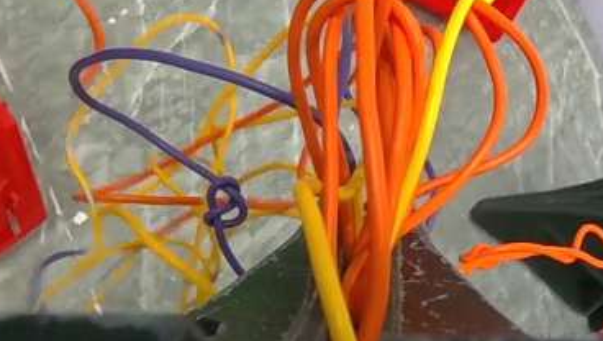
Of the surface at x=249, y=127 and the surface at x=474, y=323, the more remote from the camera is the surface at x=249, y=127.
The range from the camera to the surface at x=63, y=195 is 399 mm.
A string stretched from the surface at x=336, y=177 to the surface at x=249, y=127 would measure 349 mm.
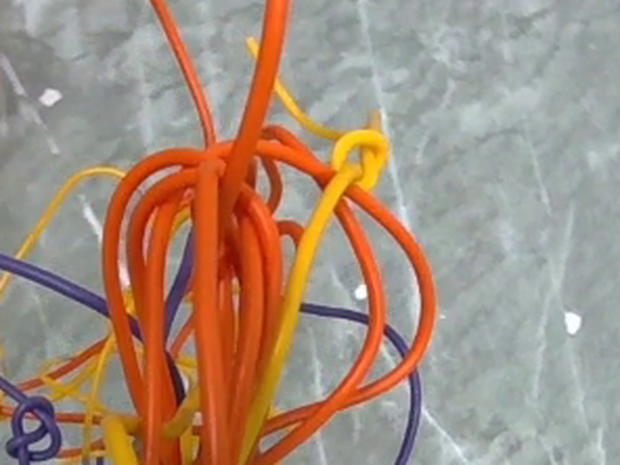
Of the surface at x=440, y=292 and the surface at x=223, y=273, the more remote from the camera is the surface at x=440, y=292.
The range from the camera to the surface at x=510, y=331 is 398 mm.
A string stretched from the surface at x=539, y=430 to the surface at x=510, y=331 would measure 44 mm.
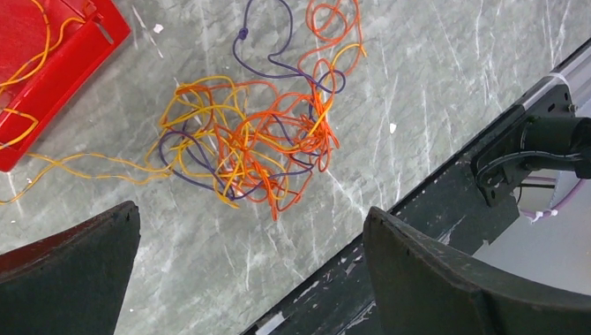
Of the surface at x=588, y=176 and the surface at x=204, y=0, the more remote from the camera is the surface at x=588, y=176.
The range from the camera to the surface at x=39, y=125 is 220 mm.
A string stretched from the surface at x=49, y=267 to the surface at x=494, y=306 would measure 91 mm.
